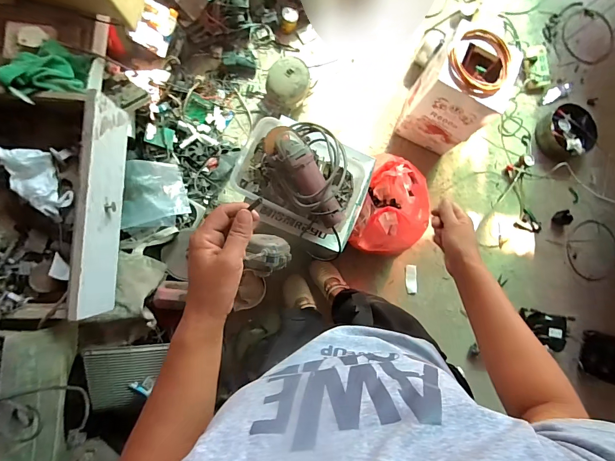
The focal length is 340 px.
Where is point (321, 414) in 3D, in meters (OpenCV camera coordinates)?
(0.012, 0.144, 0.269)

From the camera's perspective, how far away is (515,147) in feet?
4.899

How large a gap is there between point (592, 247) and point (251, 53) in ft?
5.672

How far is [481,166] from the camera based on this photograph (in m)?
1.476

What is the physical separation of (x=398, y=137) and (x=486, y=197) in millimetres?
488

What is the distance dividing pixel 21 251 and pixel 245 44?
43.04 inches

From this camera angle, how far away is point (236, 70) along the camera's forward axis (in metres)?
1.445

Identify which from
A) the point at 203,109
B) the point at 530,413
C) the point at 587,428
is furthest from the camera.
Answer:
the point at 203,109

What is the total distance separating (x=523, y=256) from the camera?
1.487 meters

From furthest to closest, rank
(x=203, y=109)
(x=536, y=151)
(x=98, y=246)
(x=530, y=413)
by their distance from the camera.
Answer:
(x=536, y=151) > (x=203, y=109) > (x=98, y=246) > (x=530, y=413)

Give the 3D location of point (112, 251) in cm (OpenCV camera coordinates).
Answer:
(-43.2, 4.8, 82.6)

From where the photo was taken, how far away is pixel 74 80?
2.612 ft

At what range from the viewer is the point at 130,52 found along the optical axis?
129.4cm

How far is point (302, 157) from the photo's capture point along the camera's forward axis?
81.5 cm

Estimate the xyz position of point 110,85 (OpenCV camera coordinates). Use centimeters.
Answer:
(-61.7, -46.1, 116.7)

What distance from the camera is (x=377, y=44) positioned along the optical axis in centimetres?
143.5

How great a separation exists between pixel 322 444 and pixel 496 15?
1891 mm

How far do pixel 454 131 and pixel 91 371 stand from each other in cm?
144.5

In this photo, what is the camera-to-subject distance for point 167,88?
1.303 m

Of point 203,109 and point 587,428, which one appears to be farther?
point 203,109

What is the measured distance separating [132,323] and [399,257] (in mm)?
1009

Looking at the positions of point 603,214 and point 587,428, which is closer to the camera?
point 587,428

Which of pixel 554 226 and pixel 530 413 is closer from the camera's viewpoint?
pixel 530 413
